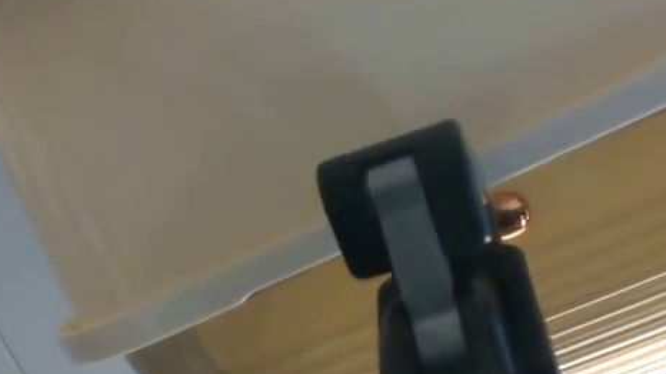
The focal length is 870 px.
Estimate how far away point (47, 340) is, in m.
1.192
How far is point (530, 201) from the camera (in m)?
0.277
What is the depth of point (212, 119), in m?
0.282
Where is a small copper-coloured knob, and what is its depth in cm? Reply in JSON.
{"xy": [512, 207], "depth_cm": 27.3}
